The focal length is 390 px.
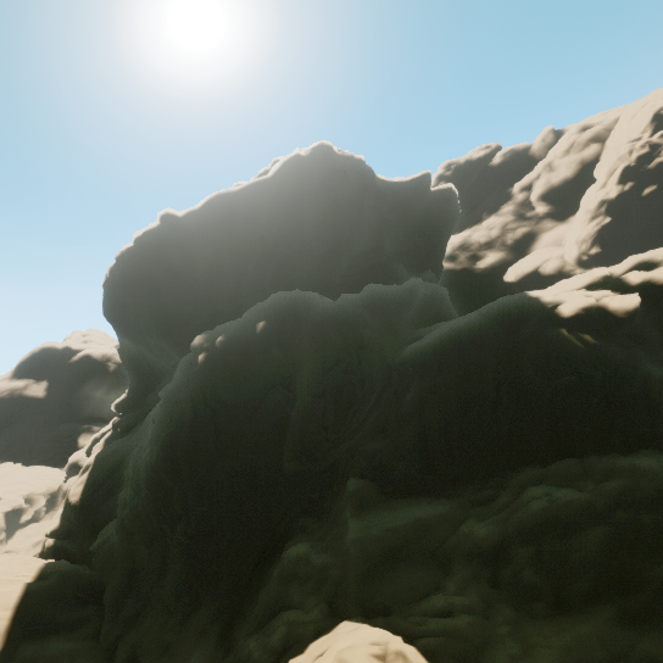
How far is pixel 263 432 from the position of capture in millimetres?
24906

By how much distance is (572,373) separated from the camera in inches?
854

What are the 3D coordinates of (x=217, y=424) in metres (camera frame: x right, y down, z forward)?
(-6.95, 5.61, 23.70)

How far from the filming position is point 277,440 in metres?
25.0

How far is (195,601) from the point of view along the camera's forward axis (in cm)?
2324

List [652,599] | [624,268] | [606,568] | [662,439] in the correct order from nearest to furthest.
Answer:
[652,599], [606,568], [662,439], [624,268]

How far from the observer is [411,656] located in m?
11.4

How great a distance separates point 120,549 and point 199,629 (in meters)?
10.1

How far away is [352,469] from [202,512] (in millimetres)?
8978

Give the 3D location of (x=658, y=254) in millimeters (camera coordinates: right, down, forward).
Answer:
(21544, -5166, 26147)

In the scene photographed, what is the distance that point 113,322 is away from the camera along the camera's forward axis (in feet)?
161

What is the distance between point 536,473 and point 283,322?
16.3 meters

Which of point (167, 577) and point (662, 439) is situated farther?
point (167, 577)

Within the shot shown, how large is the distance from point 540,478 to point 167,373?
4328 centimetres

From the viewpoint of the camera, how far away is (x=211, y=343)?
24.9 meters

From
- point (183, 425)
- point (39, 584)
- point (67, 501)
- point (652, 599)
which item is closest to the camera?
point (652, 599)

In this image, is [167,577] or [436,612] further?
[167,577]

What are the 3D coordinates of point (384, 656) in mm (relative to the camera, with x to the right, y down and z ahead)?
(1466, 9093, 11334)

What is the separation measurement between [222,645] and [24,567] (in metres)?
19.1

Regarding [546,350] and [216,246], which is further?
[216,246]

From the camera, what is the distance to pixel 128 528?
27.0 meters

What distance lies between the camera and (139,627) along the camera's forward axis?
24543mm

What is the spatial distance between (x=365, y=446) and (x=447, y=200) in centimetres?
4271
